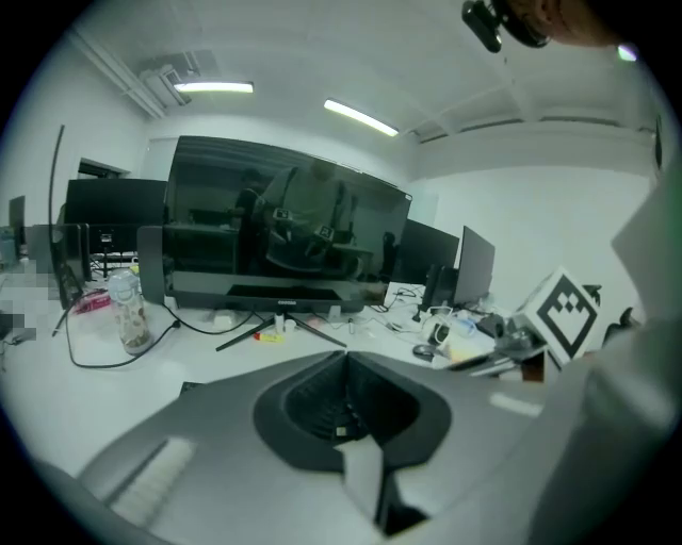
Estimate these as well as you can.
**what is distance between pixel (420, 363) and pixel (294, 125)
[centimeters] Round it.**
About 341cm, straight-line.

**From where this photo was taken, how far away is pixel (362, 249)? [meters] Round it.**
0.43m from the camera.

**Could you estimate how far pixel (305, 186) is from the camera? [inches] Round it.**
That's 13in.

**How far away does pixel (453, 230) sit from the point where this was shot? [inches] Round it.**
Close to 89in.

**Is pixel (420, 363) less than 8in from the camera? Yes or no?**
No

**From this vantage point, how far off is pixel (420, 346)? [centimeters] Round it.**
Around 45cm.

